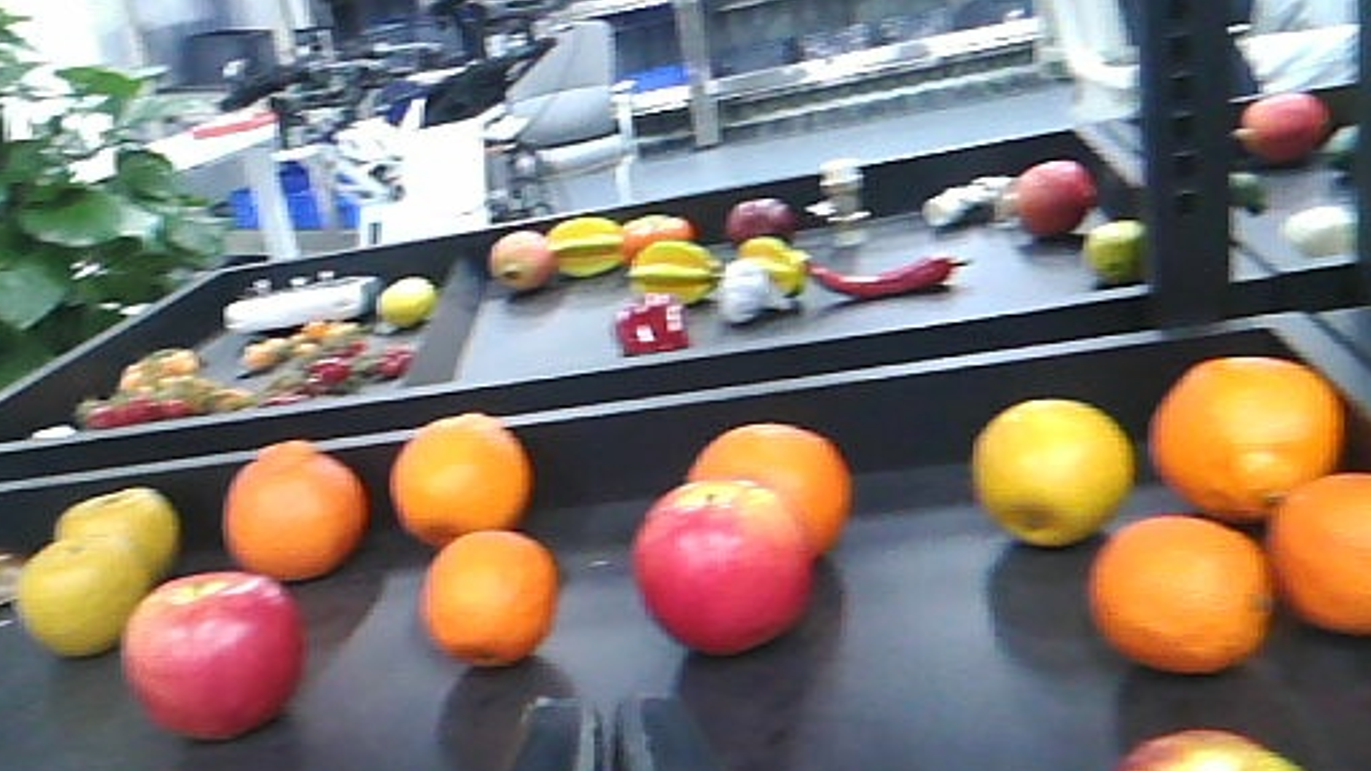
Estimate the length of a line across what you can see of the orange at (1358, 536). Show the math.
Actual size ≈ 7.4 cm
Edges: (1358, 474), (1358, 632)
Size in the image = 632 − 474 = 158 px
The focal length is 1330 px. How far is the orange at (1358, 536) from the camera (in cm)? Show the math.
Distance from the camera = focal length × actual size / size in the image = 1330 × 7.4 / 158 = 62.3 cm
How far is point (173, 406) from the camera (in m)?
1.403
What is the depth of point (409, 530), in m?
1.003
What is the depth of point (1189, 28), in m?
0.824
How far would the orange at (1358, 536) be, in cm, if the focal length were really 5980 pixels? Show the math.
Distance from the camera = focal length × actual size / size in the image = 5980 × 7.4 / 158 = 280.1 cm
